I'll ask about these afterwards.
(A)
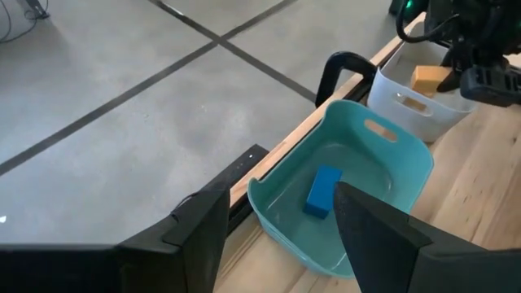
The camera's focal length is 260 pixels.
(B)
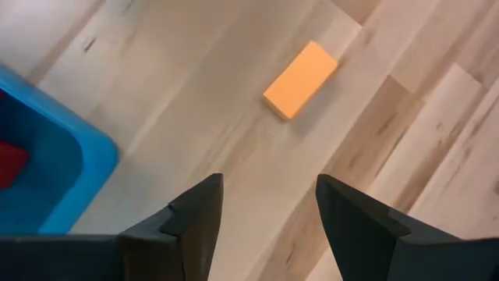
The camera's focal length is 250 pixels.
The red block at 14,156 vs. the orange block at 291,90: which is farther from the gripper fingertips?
the red block
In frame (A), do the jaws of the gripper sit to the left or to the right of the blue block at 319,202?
left
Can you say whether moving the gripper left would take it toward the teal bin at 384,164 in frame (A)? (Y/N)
N
